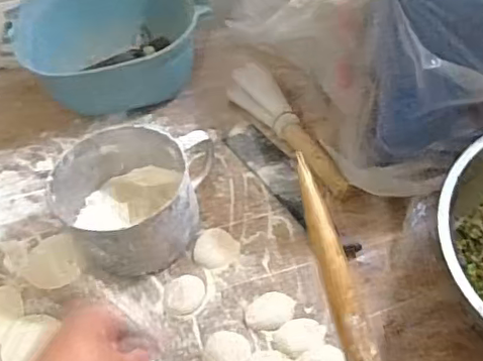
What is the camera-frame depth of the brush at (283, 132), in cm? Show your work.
Opposite edges: (231, 73), (349, 189)
Actual size parallel to the image plane: about 20.8 cm
Apparent size = sqrt((349 - 231)^2 + (189 - 73)^2) = 165 px
Focal length: about 590 px
Depth = focal length * actual size / apparent size = 590 * 20.8 / 165 = 74.4 cm
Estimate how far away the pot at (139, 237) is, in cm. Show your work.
Opposite edges: (127, 124), (127, 280)
Actual size parallel to the image plane: about 17.1 cm
Apparent size = 280 - 124 = 156 px
Depth = focal length * actual size / apparent size = 590 * 17.1 / 156 = 64.7 cm
